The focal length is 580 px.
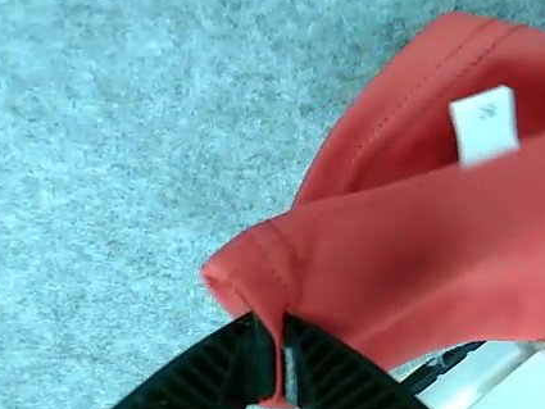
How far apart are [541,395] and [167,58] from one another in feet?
0.564

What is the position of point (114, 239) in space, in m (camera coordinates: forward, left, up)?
(0.203, 0.054, -0.012)

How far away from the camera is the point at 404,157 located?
0.172 meters

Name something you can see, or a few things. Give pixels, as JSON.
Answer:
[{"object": "red shirt", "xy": [517, 253]}]

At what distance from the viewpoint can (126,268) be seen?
208 mm

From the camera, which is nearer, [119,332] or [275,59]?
[275,59]

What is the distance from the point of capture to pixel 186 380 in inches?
4.10

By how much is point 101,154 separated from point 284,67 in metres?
0.064

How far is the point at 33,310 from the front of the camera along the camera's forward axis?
0.705 ft

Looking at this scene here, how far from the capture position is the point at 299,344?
0.392 feet

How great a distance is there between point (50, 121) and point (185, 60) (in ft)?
0.152

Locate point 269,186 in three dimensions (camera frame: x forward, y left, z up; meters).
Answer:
(0.196, 0.001, 0.006)

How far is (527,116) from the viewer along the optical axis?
0.167 metres

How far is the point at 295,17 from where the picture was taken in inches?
6.85

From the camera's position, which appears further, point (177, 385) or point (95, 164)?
point (95, 164)

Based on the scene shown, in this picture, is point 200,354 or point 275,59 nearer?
point 200,354

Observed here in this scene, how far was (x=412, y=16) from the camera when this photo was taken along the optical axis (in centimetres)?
17.5

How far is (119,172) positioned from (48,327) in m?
0.070
